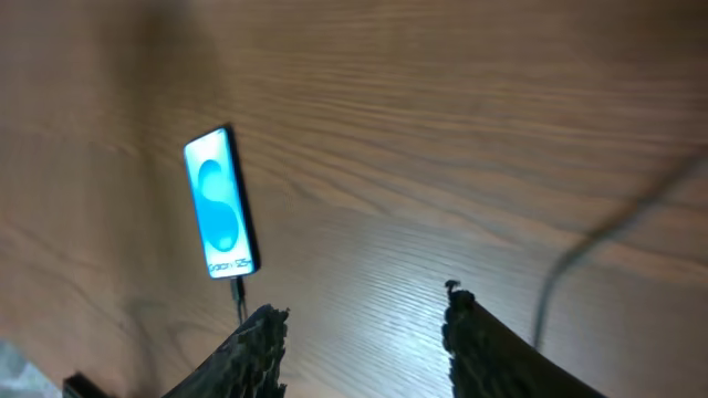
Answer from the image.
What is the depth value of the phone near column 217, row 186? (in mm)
About 383 mm.
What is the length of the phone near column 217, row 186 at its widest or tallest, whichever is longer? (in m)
About 0.15 m.
